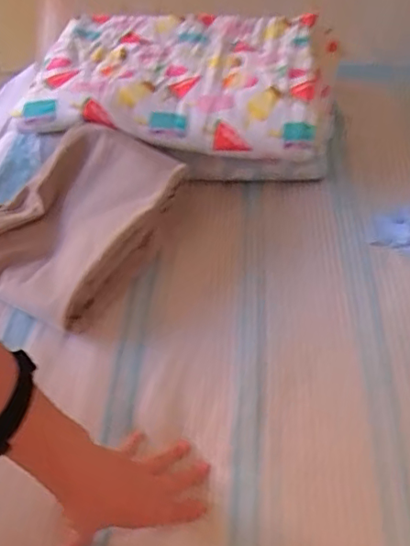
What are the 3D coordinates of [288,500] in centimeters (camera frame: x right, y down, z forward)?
(8.6, 23.6, 56.4)

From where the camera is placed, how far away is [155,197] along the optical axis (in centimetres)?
76.4

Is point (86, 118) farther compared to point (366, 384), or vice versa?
point (86, 118)

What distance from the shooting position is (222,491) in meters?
0.578

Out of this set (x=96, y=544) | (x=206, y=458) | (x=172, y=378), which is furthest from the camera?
(x=172, y=378)

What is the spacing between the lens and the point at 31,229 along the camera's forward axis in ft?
2.547

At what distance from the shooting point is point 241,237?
820mm

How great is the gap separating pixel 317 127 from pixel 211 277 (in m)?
0.270

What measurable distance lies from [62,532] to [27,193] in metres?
0.510

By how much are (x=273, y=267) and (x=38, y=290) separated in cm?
33.4

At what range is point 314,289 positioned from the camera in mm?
744

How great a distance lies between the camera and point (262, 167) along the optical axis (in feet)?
2.812

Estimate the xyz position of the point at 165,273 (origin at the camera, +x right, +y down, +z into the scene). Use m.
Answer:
(-0.058, 0.000, 0.783)

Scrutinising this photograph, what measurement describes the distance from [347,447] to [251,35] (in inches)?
29.02

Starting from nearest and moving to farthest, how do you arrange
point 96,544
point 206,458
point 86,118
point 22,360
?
point 22,360 < point 96,544 < point 206,458 < point 86,118

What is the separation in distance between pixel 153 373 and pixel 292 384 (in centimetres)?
17.2

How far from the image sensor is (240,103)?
0.819m

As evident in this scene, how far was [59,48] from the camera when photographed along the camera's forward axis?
951mm

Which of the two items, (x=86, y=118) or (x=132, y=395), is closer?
(x=132, y=395)

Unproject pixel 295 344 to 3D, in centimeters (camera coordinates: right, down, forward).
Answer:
(11.7, 9.2, 69.6)

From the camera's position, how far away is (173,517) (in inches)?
21.47

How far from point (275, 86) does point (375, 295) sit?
1.155 ft

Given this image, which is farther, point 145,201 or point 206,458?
point 145,201
